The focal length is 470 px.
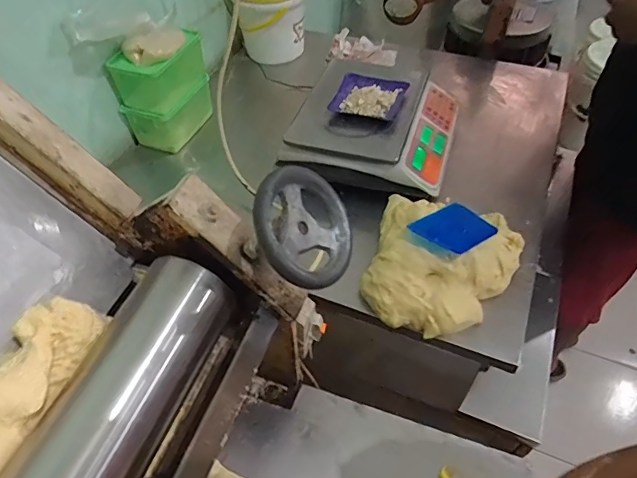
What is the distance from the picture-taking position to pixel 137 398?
0.434m

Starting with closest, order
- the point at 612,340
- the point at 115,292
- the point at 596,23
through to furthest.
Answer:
the point at 115,292 → the point at 612,340 → the point at 596,23

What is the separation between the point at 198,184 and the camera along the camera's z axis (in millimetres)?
504

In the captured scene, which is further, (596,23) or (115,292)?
(596,23)

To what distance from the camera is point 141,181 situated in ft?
3.740

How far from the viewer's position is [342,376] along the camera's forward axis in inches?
39.28

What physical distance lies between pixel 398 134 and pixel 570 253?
1.872 ft

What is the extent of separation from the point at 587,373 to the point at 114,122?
171.1cm

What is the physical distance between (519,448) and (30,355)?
2.791 feet

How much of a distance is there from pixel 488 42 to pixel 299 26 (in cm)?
52.4

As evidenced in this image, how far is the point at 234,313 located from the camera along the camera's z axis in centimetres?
60.8

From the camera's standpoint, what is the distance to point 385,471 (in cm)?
71.0

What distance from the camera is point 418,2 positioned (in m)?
1.396

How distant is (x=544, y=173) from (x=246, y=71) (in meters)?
0.773

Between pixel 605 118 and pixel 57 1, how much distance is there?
1.083 meters

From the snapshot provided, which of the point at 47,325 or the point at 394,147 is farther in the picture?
the point at 394,147

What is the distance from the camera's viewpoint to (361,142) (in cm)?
90.2

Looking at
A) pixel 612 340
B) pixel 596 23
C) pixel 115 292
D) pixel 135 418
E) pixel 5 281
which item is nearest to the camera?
pixel 135 418

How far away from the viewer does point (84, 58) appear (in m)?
0.909

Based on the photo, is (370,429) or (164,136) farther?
(164,136)

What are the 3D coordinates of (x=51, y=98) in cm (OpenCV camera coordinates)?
(-50.1, -26.3, 86.4)

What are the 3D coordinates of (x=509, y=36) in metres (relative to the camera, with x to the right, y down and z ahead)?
(0.530, -0.565, 1.308)

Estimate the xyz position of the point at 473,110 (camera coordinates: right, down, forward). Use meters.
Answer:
(0.368, -0.305, 1.116)
